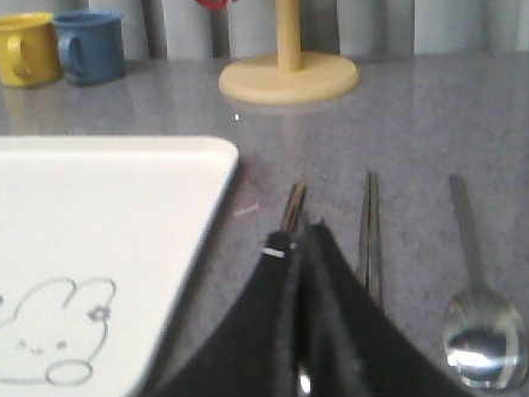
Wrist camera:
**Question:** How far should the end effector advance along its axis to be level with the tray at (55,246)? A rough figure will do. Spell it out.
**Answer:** two hundred three millimetres

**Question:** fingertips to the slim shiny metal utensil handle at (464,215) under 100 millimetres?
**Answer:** nope

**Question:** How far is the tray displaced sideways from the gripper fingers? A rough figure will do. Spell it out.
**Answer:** left by one hundred forty-three millimetres

